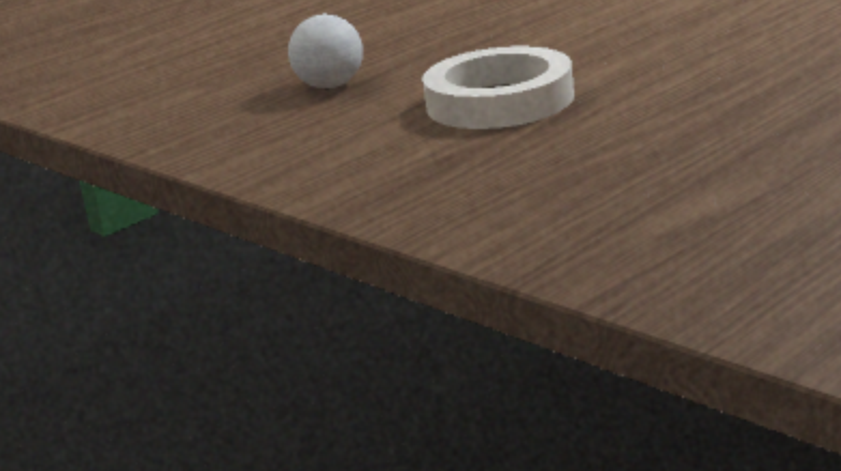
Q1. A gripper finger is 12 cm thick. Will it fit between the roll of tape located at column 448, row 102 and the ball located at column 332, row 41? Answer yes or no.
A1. no

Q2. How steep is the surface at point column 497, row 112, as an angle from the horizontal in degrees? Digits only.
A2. 90

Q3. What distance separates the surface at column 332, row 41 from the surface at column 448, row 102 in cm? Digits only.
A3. 13

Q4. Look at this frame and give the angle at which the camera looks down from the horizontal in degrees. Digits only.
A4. 24

